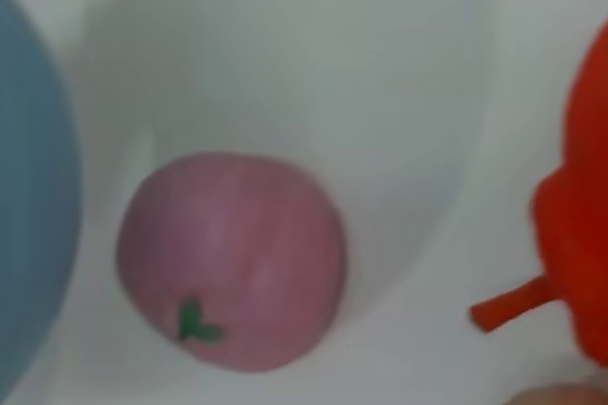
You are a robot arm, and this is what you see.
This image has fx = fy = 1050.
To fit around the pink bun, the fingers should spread 65 millimeters.
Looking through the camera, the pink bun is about 279 millimeters away.
